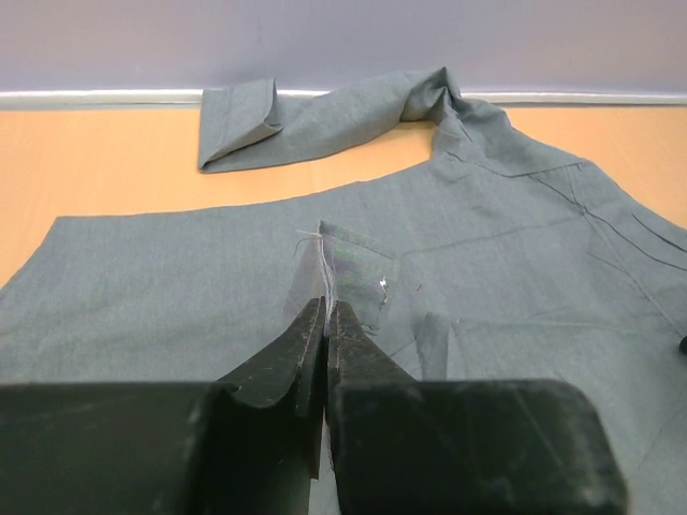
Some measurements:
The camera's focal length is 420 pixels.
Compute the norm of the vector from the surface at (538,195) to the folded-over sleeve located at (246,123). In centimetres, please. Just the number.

29.2

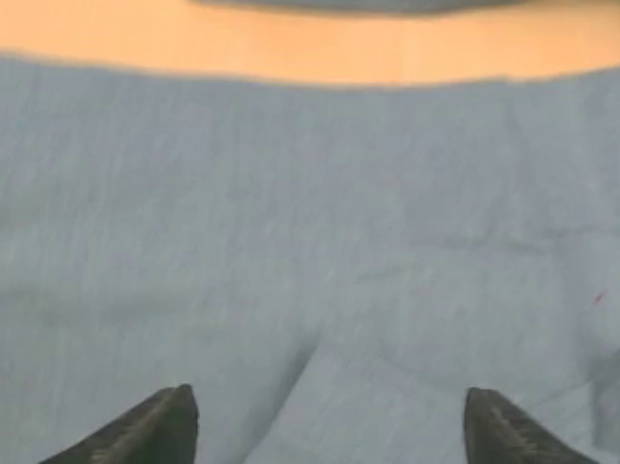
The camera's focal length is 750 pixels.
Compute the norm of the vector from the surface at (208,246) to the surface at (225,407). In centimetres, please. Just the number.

6.8

